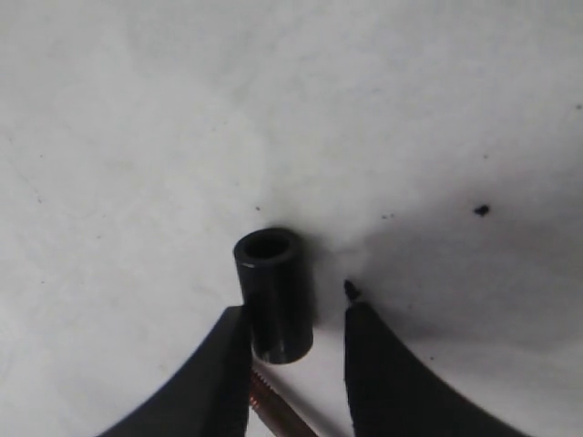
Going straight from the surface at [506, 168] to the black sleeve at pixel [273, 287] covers 59 mm.
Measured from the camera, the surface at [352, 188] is 107 mm away.
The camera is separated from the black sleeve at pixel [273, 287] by 110 mm.
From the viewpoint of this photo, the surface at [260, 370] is 154 mm away.
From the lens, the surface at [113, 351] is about 202 mm away.
